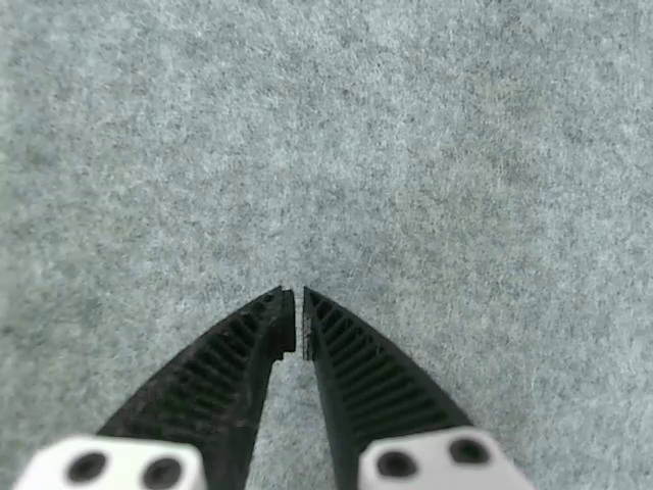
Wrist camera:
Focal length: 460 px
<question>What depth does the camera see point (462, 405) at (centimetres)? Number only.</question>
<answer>16.8</answer>
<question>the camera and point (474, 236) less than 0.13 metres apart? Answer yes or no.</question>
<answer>no</answer>
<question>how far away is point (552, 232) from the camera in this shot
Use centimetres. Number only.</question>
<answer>17.7</answer>
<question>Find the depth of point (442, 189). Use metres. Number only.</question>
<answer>0.168</answer>
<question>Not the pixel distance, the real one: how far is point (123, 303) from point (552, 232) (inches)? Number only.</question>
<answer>6.1</answer>
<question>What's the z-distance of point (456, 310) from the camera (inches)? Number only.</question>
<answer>6.6</answer>
